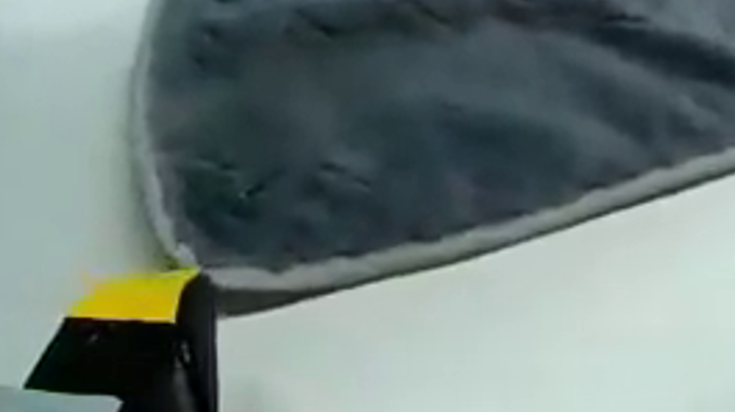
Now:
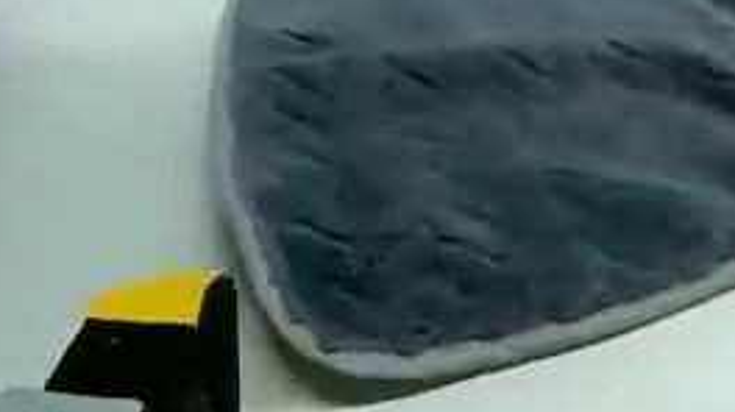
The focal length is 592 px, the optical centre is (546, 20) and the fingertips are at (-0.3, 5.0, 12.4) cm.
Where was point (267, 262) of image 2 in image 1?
[164, 194]
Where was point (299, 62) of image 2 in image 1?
[218, 20]
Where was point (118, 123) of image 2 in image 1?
[54, 92]
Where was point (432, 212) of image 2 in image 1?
[319, 145]
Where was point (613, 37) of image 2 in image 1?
out of view
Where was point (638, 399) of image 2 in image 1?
[503, 315]
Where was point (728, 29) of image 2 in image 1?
out of view
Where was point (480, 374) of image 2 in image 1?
[345, 287]
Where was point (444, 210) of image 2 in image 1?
[330, 143]
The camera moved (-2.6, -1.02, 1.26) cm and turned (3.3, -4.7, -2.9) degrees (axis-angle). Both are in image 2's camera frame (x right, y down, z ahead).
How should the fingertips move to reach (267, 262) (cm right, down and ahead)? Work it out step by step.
Match in image 1: (164, 194)
Lens distortion: too large to triangulate
Estimated depth: about 14.8 cm
Right of the camera: about -8.1 cm
Down from the camera: about 7.0 cm
From the fingertips = (right, down, depth) - fingertips = (-8.1, 7.0, 14.8) - (-0.3, 5.0, 12.4) = (-7.8, 2.0, 2.4) cm
If I closed now, would that point be between the fingertips? no
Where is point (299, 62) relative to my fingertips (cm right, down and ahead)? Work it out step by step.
Match in image 1: (218, 20)
Lens distortion: too large to triangulate
Estimated depth: about 24.6 cm
Right of the camera: about -10.9 cm
Down from the camera: about 1.9 cm
From the fingertips = (right, down, depth) - fingertips = (-10.9, 1.9, 24.6) - (-0.3, 5.0, 12.4) = (-10.6, -3.1, 12.2) cm
If I closed now, would that point be between the fingertips? no
